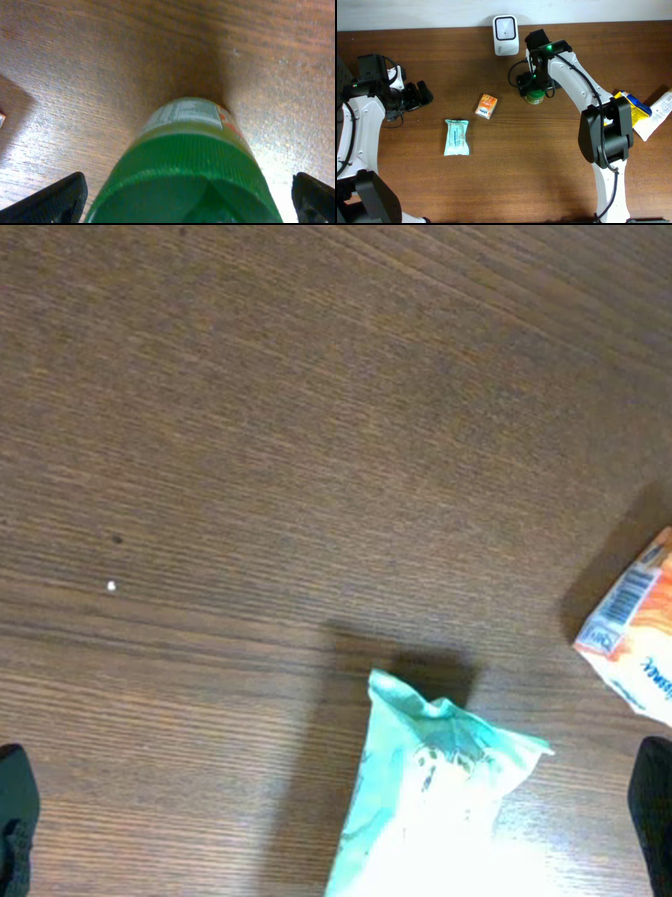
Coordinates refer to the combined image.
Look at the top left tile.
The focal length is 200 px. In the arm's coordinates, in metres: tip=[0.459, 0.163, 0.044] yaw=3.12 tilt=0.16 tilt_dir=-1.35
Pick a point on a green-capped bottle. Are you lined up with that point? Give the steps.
Green-capped bottle: pixel (185, 154)
Where the gripper would land: (189, 139)
Gap right in the image ≈ 0.001 m
Gap up in the image ≈ 0.029 m (measured in the arm's xy plane; from this camera angle, the point appears below the landing spot)
Image right, in the arm's axes = (cos(yaw), sin(yaw)) = (cos(3.12), sin(3.12)) = (-1.000, 0.022)
Image up, in the arm's axes = (-sin(yaw), cos(yaw)) = (-0.022, -1.000)
Move = gap right × image right + gap up × image up = 0.001 × (-1.000, 0.022) + 0.029 × (-0.022, -1.000) = (-0.002, -0.029) m
Goal = tip + move = (0.459, 0.163) + (-0.002, -0.029) = (0.457, 0.134) m
Length of the move = √((-0.002)² + (-0.029)²) = 0.029 m
Lined up (within 0.02 m)? 0.029 ≥ 0.02, so no
